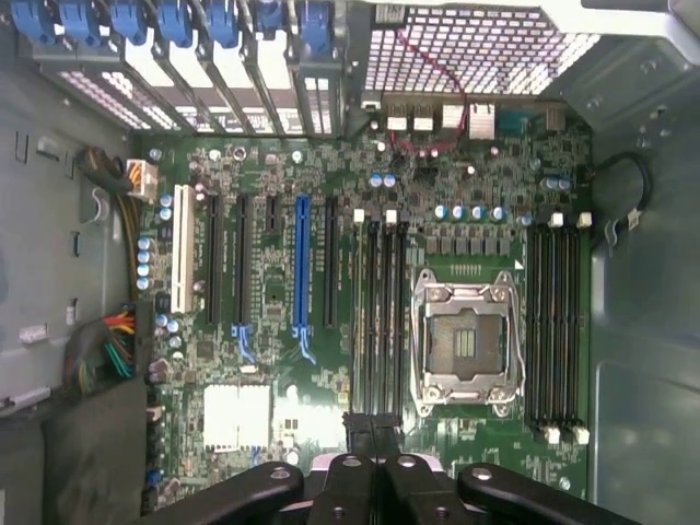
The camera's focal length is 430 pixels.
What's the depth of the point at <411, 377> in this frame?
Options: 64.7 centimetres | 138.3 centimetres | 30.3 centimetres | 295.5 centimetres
30.3 centimetres
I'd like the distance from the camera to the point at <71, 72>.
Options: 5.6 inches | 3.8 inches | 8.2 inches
8.2 inches
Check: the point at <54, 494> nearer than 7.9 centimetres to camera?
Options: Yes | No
No
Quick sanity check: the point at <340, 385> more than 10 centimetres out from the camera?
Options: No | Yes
Yes
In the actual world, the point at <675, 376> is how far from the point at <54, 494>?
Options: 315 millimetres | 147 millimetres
315 millimetres
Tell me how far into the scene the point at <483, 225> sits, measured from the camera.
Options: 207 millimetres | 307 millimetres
307 millimetres
